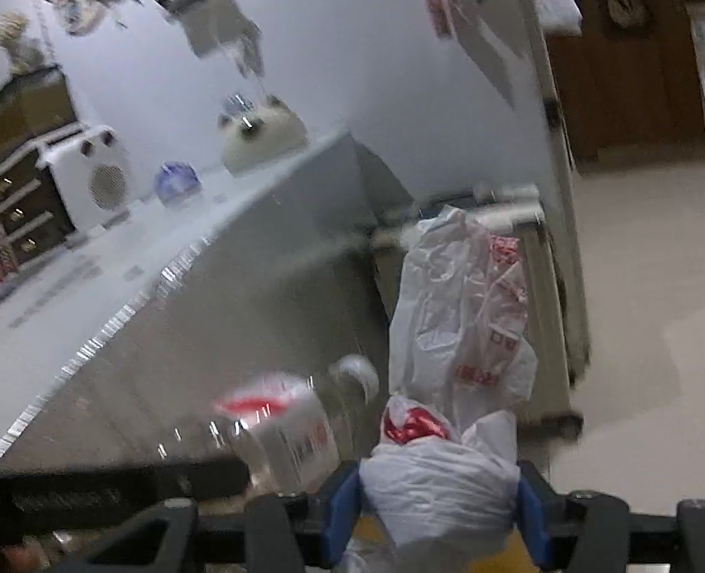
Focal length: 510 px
**Question:** At what distance from the camera does point column 666, row 437 appear? Tell me briefly.
**Answer:** Estimated at 92.5 centimeters.

**Question:** Range to the white bag @ column 450, row 392? Answer in a sentence.
**Answer:** The camera is 14.1 centimeters from the white bag @ column 450, row 392.

**Question:** I'd like to know which is nearer the camera: point column 345, row 179 or point column 200, row 410. Answer in a sentence.
**Answer:** Point column 200, row 410 is the nearer one.

**Question:** I need to know if point column 703, row 343 is closer than 300 centimeters to the camera. Write 1 for yes and 0 for no.
**Answer:** 1

